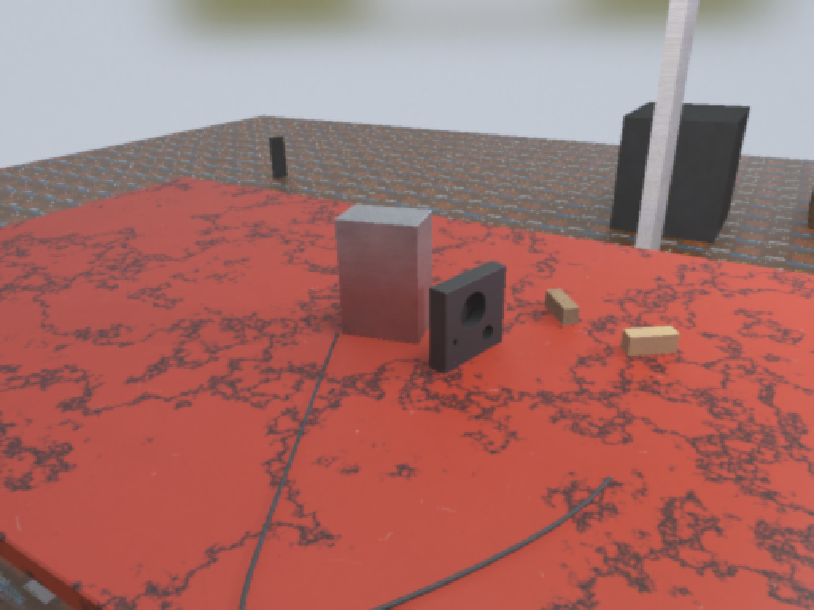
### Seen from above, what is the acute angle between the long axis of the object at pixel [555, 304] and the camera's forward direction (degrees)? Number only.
9

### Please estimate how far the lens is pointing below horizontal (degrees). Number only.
25

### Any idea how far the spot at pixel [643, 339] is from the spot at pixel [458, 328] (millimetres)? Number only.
211

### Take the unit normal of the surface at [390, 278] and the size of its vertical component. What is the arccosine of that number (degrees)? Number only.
90

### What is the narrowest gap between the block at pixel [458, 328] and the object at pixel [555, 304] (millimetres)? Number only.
88

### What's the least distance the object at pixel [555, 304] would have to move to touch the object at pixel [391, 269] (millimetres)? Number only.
155

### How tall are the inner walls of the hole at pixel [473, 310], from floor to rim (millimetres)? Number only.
15

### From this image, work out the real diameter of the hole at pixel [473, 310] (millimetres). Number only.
43

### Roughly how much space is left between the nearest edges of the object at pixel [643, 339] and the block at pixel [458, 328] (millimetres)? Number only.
135

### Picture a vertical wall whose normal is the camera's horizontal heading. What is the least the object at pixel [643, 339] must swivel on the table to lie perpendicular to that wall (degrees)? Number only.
84

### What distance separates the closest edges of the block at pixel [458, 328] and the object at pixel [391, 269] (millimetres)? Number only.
45

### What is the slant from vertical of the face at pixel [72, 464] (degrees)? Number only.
90

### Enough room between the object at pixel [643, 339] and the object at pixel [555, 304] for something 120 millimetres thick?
nope

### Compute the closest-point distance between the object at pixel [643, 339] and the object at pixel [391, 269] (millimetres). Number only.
227

